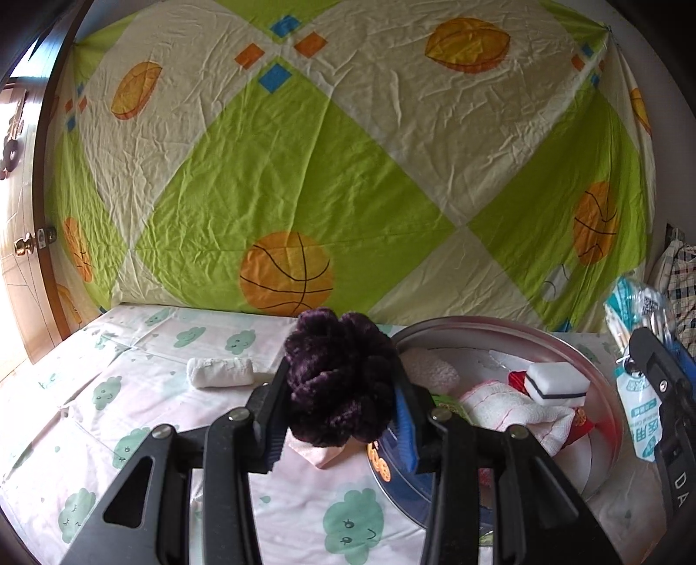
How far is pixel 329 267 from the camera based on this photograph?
0.376 metres

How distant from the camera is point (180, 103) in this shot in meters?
0.276

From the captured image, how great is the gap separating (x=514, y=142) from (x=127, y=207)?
64.2 cm

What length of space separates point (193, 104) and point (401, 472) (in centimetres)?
50.3

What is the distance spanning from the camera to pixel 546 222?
1.062 feet

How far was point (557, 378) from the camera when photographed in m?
0.178

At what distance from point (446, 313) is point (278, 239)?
0.287m

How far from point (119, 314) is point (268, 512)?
1.727 feet

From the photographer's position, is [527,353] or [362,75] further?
[527,353]

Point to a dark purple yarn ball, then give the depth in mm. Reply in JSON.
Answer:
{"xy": [342, 378], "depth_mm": 92}

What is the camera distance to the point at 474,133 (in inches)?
10.73

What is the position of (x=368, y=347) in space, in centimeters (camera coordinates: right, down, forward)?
(1.2, 2.1, 10.8)

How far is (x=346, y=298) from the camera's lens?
41.0 cm

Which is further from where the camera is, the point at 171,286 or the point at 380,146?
the point at 171,286

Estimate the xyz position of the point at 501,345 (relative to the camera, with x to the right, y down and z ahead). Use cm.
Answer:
(22.1, 6.6, 31.2)

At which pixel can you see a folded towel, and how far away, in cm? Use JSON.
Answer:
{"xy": [513, 404], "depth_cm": 17.9}

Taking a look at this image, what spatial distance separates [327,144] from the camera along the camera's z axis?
11.76 inches

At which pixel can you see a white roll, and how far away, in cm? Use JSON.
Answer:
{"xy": [220, 372], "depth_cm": 26.9}

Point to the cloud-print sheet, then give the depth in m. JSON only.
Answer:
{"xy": [131, 391], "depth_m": 0.243}

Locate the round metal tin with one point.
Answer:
(596,393)

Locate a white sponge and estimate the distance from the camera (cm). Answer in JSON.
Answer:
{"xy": [557, 383], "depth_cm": 17.3}

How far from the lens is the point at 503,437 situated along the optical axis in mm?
64

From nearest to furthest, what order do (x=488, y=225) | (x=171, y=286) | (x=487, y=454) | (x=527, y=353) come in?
(x=487, y=454)
(x=527, y=353)
(x=488, y=225)
(x=171, y=286)
